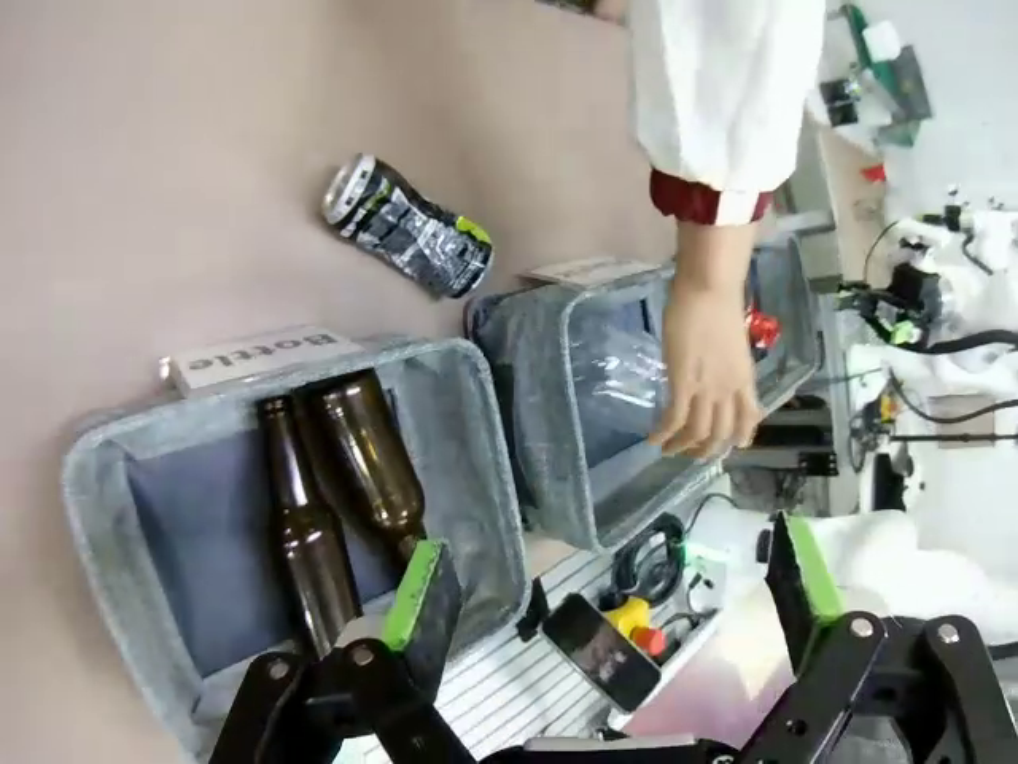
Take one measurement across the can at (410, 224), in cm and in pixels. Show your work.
True span: about 5.7 cm
Edges: (385, 261), (427, 199)
Apparent span = sqrt((427 - 385)^2 + (261 - 199)^2) = 75 px
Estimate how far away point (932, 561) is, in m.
0.669
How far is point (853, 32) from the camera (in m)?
1.426
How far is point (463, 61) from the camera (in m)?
0.485
